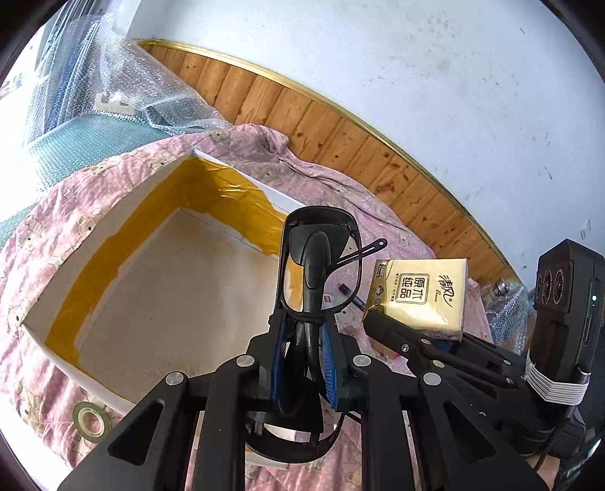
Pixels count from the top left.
Find the distance between the open cardboard box at column 159, row 287 and the camera. [centimeters] Just the number.
26
What's the 3D distance the open cardboard box at column 159, row 287 to the surface at column 462, row 209? [centimeters] Just the number.
82
Quick one: depth of the surface at column 156, row 230? [centimeters] Just the number.
29
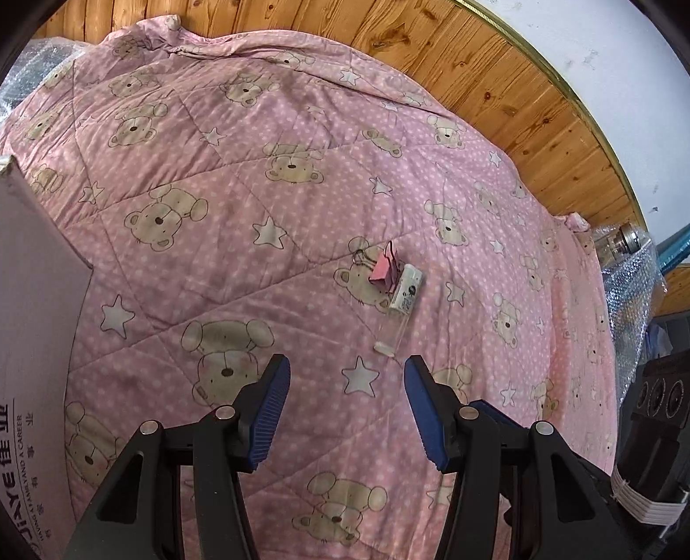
Find the distance between the binder clip at column 382, row 270 and the camera. [centimeters] Just the number.
22
What's the 3D distance the pink quilt at column 241, row 239 to the binder clip at column 382, row 270? [centimeters] Just the number.
11
Quick one: depth of the pink quilt at column 241, row 239? [centimeters] Just the number.
19
